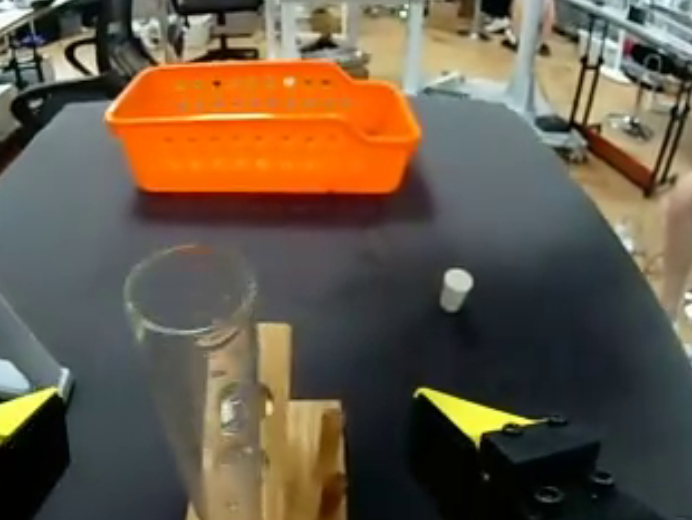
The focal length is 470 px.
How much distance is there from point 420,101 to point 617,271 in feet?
1.230

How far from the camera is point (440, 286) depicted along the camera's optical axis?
37.6 cm

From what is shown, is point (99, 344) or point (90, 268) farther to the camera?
point (90, 268)

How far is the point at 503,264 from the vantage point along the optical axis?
403 mm

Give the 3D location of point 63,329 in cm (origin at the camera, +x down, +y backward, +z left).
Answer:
(5.6, -30.5, 20.6)

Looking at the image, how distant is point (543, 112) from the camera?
233.2 cm

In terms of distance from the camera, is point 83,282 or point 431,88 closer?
point 83,282

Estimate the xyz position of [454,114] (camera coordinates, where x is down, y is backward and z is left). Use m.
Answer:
(-0.196, -0.629, -0.157)

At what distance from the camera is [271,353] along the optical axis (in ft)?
0.691

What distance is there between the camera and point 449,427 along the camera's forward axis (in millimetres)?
91

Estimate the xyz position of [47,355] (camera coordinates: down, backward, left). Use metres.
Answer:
(0.065, -0.251, 0.182)

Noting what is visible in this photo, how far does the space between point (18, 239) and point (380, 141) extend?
0.354 meters

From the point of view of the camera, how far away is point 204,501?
10.4 centimetres

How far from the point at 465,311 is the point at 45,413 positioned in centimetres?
31.5

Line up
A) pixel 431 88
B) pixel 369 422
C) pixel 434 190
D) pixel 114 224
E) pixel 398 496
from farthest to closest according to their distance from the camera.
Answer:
pixel 431 88, pixel 434 190, pixel 114 224, pixel 369 422, pixel 398 496

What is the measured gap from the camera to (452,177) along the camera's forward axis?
1.646 ft

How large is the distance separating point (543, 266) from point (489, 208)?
3.55 inches

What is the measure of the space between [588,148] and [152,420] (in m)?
2.613

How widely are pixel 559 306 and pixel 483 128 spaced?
0.319 meters

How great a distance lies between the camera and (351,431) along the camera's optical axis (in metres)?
0.275

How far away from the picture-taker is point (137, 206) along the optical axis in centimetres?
42.4

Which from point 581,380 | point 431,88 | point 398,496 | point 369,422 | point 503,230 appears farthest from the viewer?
point 431,88

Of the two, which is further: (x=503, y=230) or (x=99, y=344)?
(x=503, y=230)
